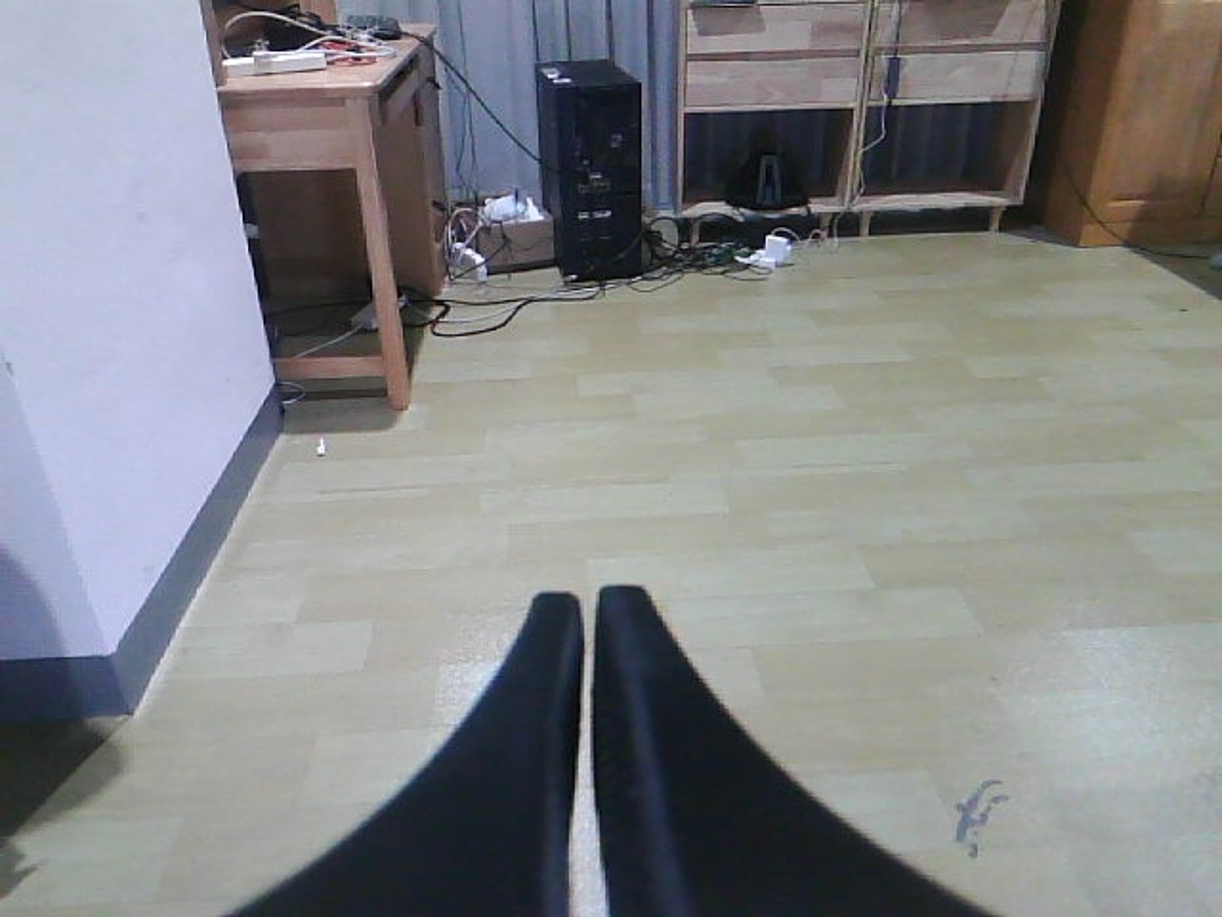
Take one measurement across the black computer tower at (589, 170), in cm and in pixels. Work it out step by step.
True size ≈ 66.0 cm
Opposite edges: (589, 62), (589, 277)
Size in pixels = 277 - 62 = 215 px
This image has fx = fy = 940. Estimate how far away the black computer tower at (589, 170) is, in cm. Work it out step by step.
Distance = focal length · true size / size in pixels = 940 · 66.0 / 215 = 288.6 cm
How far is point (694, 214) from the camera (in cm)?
321.6
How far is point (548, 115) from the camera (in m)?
2.871
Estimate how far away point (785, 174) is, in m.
3.174
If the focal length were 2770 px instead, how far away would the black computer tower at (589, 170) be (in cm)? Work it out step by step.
Distance = focal length · true size / size in pixels = 2770 · 66.0 / 215 = 850.3 cm
